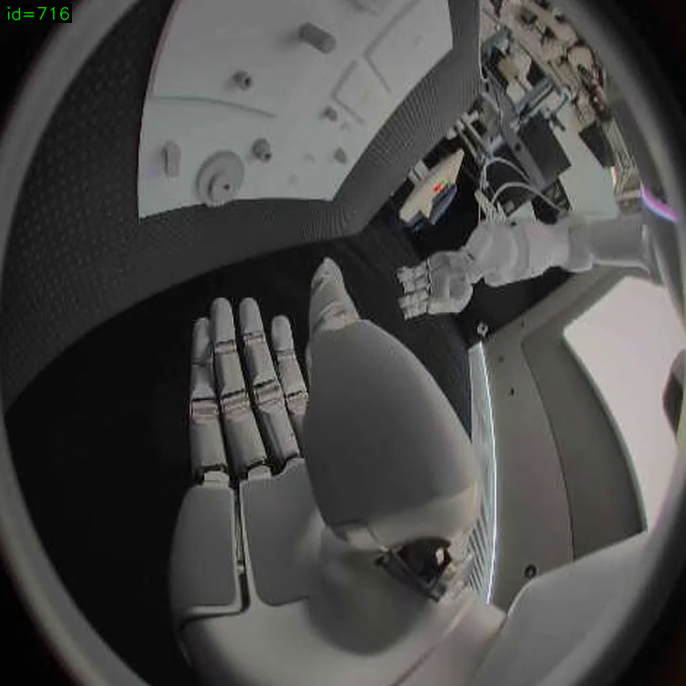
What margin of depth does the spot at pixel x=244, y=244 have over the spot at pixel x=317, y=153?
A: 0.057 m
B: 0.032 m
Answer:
A
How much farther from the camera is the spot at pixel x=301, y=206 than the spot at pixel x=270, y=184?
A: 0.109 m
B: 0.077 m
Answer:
A
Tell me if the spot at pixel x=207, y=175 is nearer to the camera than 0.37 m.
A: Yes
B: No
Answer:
A
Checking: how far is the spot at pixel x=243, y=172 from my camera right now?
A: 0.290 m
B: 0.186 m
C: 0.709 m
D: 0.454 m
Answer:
B
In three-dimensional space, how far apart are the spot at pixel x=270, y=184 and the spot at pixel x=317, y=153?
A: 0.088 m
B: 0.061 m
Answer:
A
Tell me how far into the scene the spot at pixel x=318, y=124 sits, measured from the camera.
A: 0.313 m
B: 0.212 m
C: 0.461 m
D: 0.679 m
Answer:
B
